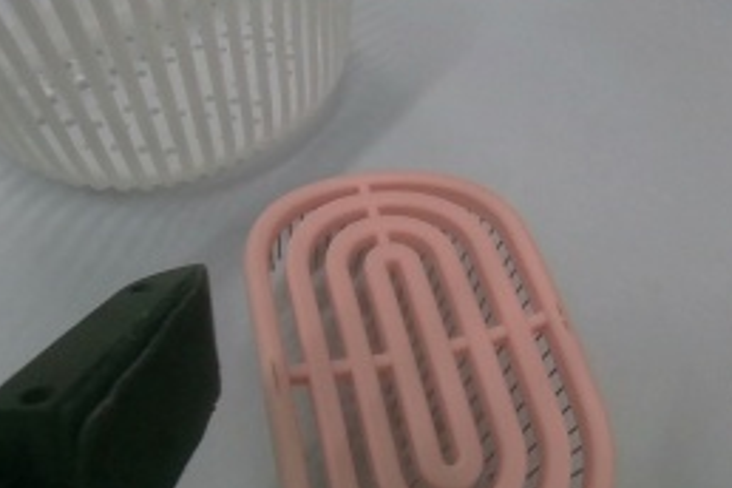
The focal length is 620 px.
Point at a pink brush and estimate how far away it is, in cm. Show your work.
Position in the image: (438, 421)
Endpoints: (268, 414), (584, 364)
Apparent size = √((584 - 268)² + (414 - 364)²) = 320 px
Physical size ≈ 7.2 cm
Depth = focal length × physical size / apparent size = 620 × 7.2 / 320 = 13.9 cm
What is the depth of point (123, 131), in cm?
16.0
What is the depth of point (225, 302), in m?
0.176
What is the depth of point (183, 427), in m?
0.080
